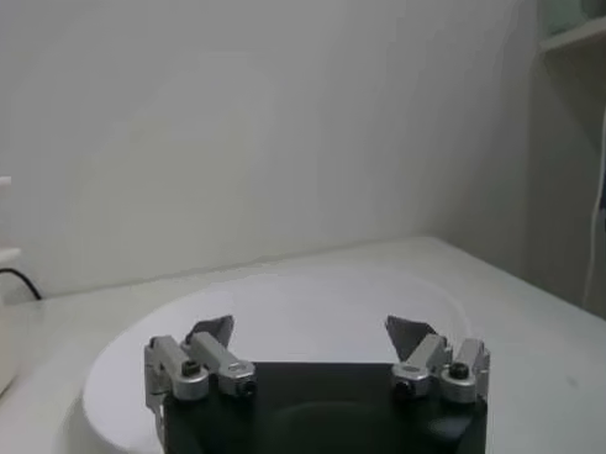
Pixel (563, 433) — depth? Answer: Looks like 23.9 centimetres.
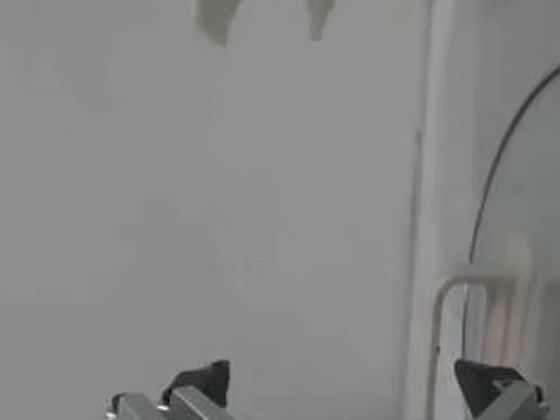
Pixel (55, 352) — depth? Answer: Looks like 66.6 centimetres.
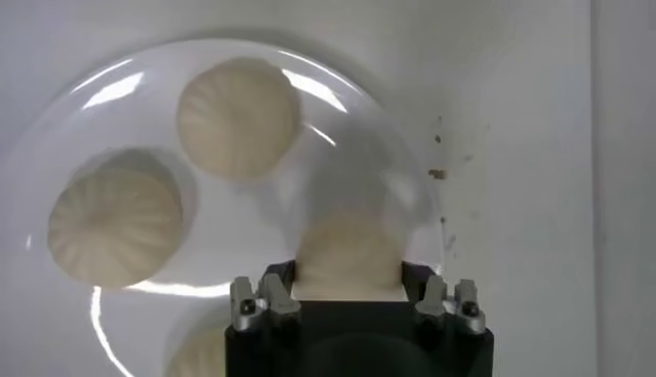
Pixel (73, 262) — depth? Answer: Looks like 22.6 centimetres.
